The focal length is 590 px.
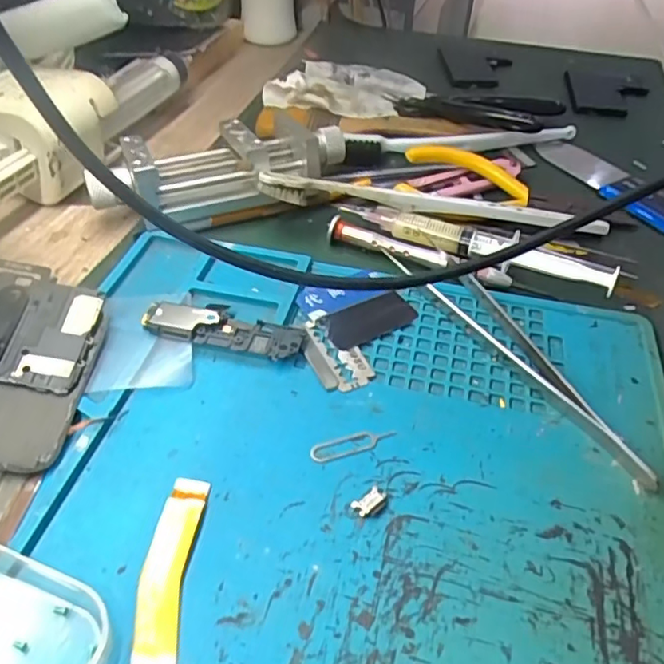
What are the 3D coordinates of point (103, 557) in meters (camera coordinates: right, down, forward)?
(-0.071, 0.070, 0.183)

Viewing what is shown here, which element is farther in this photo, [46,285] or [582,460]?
[46,285]

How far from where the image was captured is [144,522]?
0.191 metres

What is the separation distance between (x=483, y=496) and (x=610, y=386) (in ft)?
0.259

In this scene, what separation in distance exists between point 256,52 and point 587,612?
48.7 cm

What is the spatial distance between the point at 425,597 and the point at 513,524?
4.0 cm

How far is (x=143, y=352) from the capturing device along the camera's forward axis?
0.786ft

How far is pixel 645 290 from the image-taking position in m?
0.283

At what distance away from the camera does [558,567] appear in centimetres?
18.4

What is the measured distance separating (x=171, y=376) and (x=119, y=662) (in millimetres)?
103

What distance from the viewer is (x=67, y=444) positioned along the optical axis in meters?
0.209

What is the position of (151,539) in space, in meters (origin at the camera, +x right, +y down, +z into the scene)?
(-0.058, 0.066, 0.186)

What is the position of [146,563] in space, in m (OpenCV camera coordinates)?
(-0.057, 0.071, 0.181)

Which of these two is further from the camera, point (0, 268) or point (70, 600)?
point (0, 268)

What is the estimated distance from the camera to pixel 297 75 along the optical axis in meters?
0.401

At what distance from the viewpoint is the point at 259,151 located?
29.7 cm

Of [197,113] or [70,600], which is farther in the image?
[197,113]

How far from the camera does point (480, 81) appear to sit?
1.504 feet

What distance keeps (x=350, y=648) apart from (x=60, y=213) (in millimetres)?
274

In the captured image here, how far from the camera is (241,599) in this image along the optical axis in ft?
0.574

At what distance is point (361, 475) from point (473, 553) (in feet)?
0.147

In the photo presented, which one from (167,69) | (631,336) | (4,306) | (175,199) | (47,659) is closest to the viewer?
(47,659)

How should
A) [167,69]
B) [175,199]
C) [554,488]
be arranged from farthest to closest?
[167,69] → [175,199] → [554,488]
